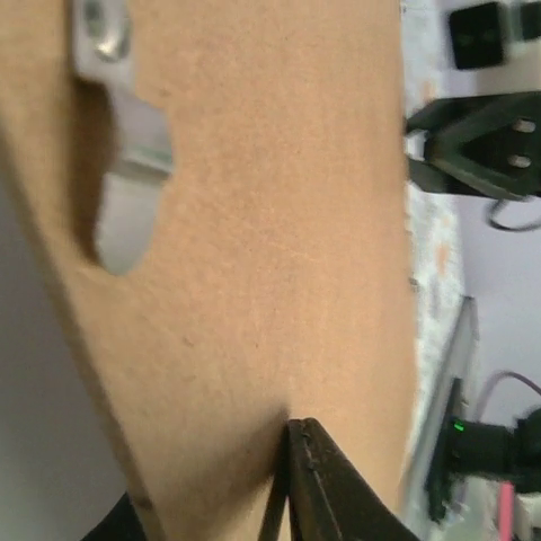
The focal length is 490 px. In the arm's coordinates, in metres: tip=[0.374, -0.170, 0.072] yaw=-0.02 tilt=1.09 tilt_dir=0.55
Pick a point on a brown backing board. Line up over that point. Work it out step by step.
Brown backing board: at (249, 333)
Going straight down, the gripper lands at: (245, 445)
Error right in the image ≈ 0.003 m
Error up in the image ≈ 0.022 m
Image right, in the arm's axes = (cos(yaw), sin(yaw)) = (cos(-0.02), sin(-0.02)) = (1.000, -0.020)
Image up, in the arm's axes = (-sin(yaw), cos(yaw)) = (0.020, 1.000)
Move = error right × image right + error up × image up = 0.003 × (1.000, -0.020) + 0.022 × (0.020, 1.000) = (0.003, 0.022) m
Target = tip + move = (0.374, -0.170) + (0.003, 0.022) = (0.377, -0.148) m
Distance to move = √(0.003² + 0.022²) = 0.022 m
Lined up to begin with (within 0.02 m)? 0.022 ≥ 0.02, so no
